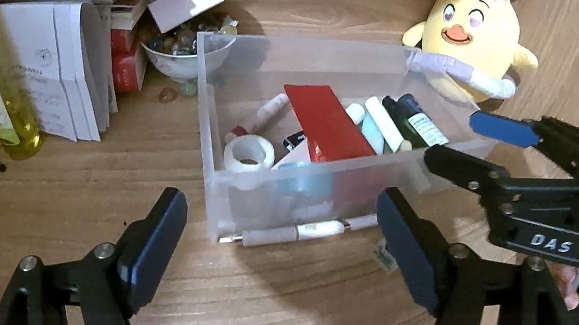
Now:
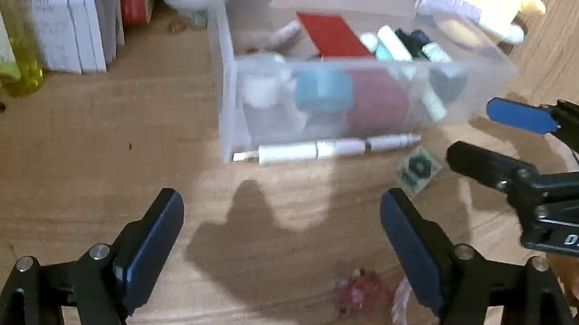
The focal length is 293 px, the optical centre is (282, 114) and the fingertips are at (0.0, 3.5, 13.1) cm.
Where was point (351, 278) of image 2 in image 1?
out of view
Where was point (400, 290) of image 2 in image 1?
out of view
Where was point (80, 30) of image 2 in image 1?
[73, 103]
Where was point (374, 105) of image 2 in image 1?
[355, 184]
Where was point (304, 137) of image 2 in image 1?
[286, 220]
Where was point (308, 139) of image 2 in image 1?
[290, 222]
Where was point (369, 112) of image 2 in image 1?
[350, 192]
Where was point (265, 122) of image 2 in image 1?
[249, 205]
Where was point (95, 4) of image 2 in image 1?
[86, 81]
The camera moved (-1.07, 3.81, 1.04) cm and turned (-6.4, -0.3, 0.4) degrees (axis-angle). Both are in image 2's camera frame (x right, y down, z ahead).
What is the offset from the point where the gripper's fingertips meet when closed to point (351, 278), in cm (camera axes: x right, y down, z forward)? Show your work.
Same point in image 1: out of view, so can't triangulate
Depth ~ 14.2 cm
Right of the camera ~ 3.9 cm
Down from the camera ~ 9.1 cm
From the fingertips = (right, down, depth) - fingertips = (3.9, 9.1, 14.2) - (0.0, 3.5, 13.1) = (3.9, 5.6, 1.1) cm
Between the fingers? no
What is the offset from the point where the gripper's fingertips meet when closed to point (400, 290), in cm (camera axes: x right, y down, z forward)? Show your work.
Same point in image 1: out of view, so can't triangulate
Depth ~ 13.2 cm
Right of the camera ~ 6.6 cm
Down from the camera ~ 9.8 cm
From the fingertips = (right, down, depth) - fingertips = (6.6, 9.8, 13.2) - (0.0, 3.5, 13.1) = (6.6, 6.3, 0.1) cm
Between the fingers? no
